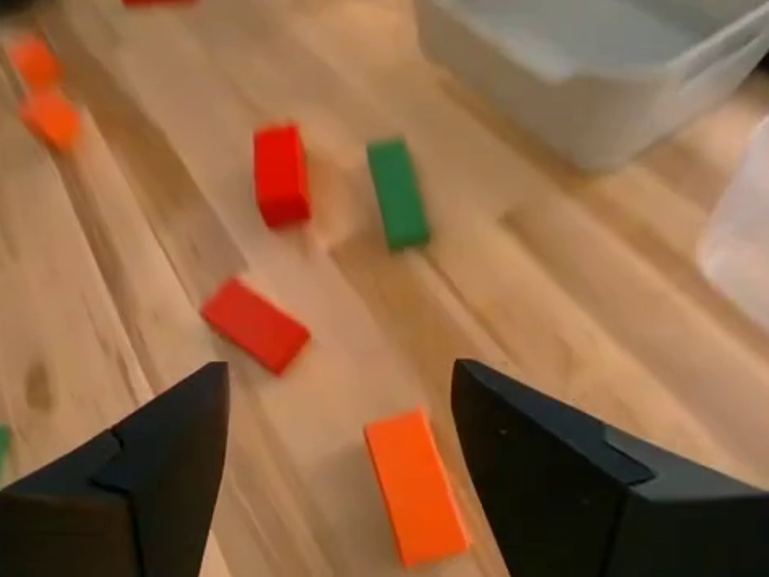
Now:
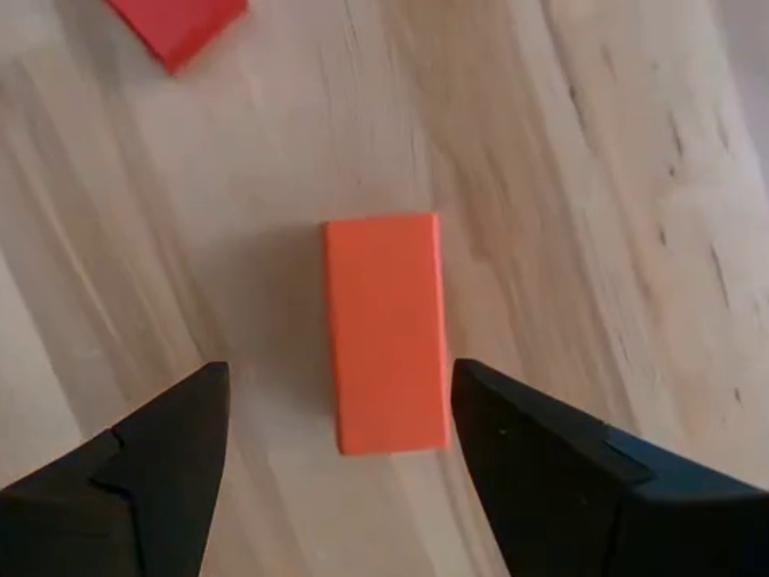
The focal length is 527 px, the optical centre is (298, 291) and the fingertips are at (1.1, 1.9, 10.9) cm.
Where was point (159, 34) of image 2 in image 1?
[269, 356]
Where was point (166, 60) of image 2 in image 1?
[274, 369]
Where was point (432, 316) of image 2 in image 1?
[434, 465]
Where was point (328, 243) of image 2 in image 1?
[368, 437]
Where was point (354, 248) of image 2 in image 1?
[382, 436]
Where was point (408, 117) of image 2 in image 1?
[408, 371]
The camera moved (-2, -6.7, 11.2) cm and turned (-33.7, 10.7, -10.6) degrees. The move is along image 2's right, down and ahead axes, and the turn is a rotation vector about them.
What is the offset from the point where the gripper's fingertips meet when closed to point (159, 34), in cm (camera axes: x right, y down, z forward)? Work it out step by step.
Match in image 1: (269, 356)
Lens distortion: small, but the point shifts too little to triangulate reliably
Estimated depth ≈ 14.0 cm
Right of the camera = (x - centre x) · depth / focal length = (159 - 298) · 14.0 / 527 = -3.7 cm
Down from the camera = (y - centre y) · depth / focal length = (34 - 291) · 14.0 / 527 = -6.8 cm
From the fingertips = (right, down, depth) - fingertips = (-3.7, -6.8, 14.0) - (1.1, 1.9, 10.9) = (-4.8, -8.7, 3.1) cm
Is that point where the fingertips would close? no
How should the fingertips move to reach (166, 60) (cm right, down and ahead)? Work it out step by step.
Match in image 1: (274, 369)
Lens distortion: small, but the point shifts too little to triangulate reliably
Estimated depth ≈ 14.4 cm
Right of the camera = (x - centre x) · depth / focal length = (166 - 298) · 14.4 / 527 = -3.6 cm
Down from the camera = (y - centre y) · depth / focal length = (60 - 291) · 14.4 / 527 = -6.3 cm
From the fingertips = (right, down, depth) - fingertips = (-3.6, -6.3, 14.4) - (1.1, 1.9, 10.9) = (-4.7, -8.2, 3.5) cm
Is that point where the fingertips would close? no
